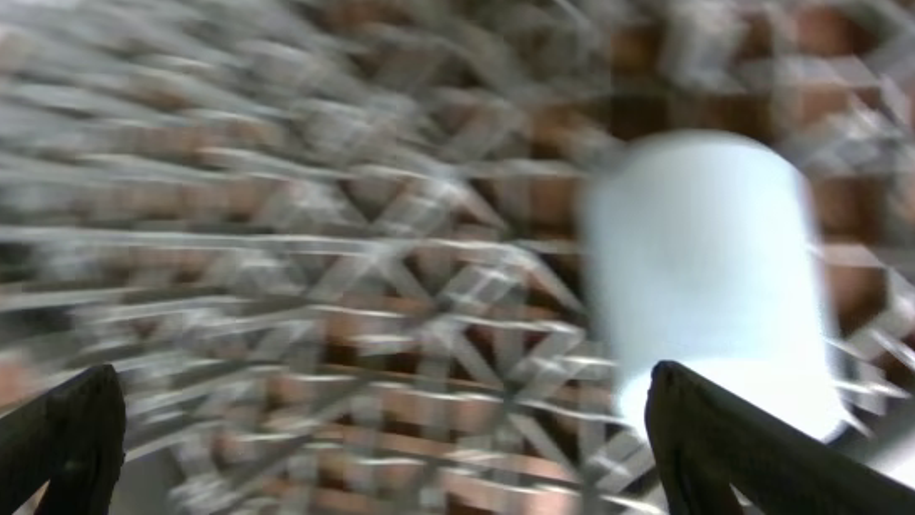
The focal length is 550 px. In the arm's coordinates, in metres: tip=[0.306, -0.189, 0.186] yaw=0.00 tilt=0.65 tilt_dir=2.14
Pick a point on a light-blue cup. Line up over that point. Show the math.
Light-blue cup: pixel (715, 271)
Going straight down, the gripper lands at: (534, 321)
Error right in the picture ≈ 0.067 m
Error up in the picture ≈ 0.025 m
Picture right, in the arm's axes = (cos(yaw), sin(yaw)) = (cos(0.00), sin(0.00)) = (1.000, 0.000)
Picture up, in the arm's axes = (-sin(yaw), cos(yaw)) = (0.000, 1.000)
Move = error right * picture right + error up * picture up = 0.067 * (1.000, 0.000) + 0.025 * (0.000, 1.000) = (0.067, 0.025) m
Target = tip + move = (0.306, -0.189) + (0.067, 0.025) = (0.373, -0.164) m
Distance to move = sqrt(0.067^2 + 0.025^2) = 0.072 m
Already lined up (within 0.02 m)? 0.072 >= 0.02, so no
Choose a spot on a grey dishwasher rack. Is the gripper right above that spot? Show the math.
Grey dishwasher rack: pixel (281, 164)
Going straight down, the gripper lands at: (534, 321)
Error right in the picture ≈ -0.145 m
Error up in the picture ≈ 0.086 m
Picture right, in the arm's axes = (cos(yaw), sin(yaw)) = (cos(0.00), sin(0.00)) = (1.000, 0.000)
Picture up, in the arm's axes = (-sin(yaw), cos(yaw)) = (0.000, 1.000)
Move = error right * picture right + error up * picture up = -0.145 * (1.000, 0.000) + 0.086 * (0.000, 1.000) = (-0.145, 0.086) m
Target = tip + move = (0.306, -0.189) + (-0.145, 0.086) = (0.161, -0.103) m
Distance to move = sqrt((-0.145)^2 + 0.086^2) = 0.169 m
Lined up (within 0.02 m)? 0.169 >= 0.02, so no
